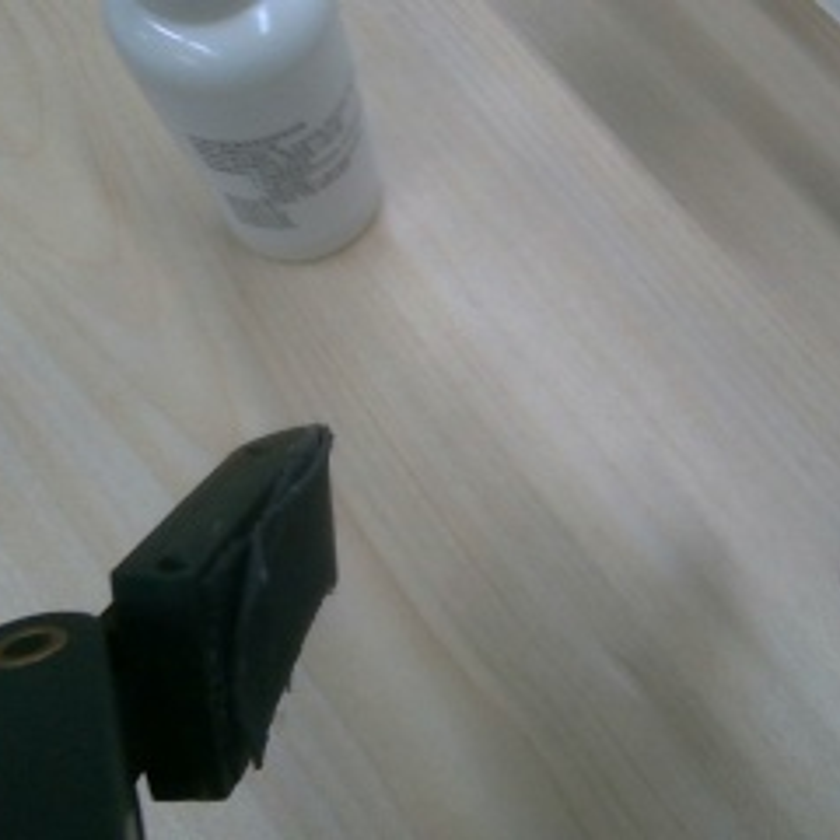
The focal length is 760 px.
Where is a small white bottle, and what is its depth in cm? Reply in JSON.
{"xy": [239, 61], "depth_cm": 9.7}
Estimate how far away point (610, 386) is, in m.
0.141
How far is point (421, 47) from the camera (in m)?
0.158
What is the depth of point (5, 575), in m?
0.129
